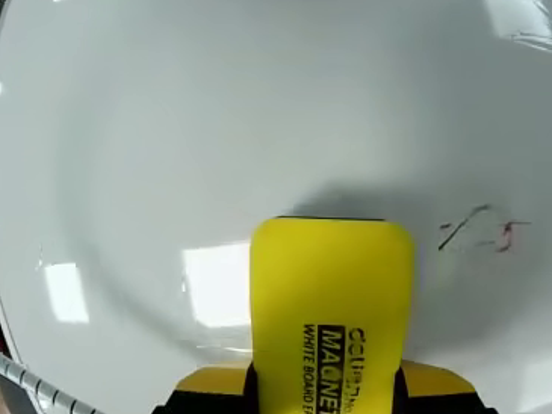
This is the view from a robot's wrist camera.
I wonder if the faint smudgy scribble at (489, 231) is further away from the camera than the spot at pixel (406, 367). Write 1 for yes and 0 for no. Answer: 1
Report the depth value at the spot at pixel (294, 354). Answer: It's 8.6 cm away.
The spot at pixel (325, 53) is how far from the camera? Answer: I'd estimate 12.3 cm.
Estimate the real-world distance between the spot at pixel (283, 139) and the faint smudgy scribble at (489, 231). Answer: Around 9.4 cm.
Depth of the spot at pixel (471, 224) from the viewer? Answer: 11.2 cm, roughly.
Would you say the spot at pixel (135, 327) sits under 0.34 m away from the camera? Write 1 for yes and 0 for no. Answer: 1
